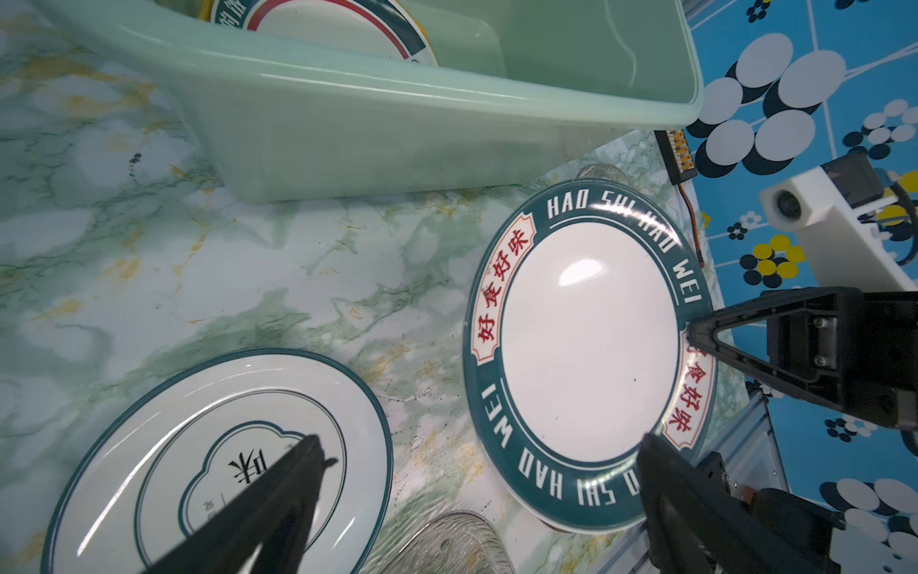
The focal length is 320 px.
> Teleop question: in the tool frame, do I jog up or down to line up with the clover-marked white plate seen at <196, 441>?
down
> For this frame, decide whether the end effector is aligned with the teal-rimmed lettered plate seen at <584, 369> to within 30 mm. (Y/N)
N
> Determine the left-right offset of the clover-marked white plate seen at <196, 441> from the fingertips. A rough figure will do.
184 mm to the left
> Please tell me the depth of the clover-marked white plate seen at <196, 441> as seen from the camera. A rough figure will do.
210 mm
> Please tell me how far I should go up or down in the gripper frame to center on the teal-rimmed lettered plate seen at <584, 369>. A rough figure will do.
52 mm down
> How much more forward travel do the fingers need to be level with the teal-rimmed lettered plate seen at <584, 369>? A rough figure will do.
86 mm
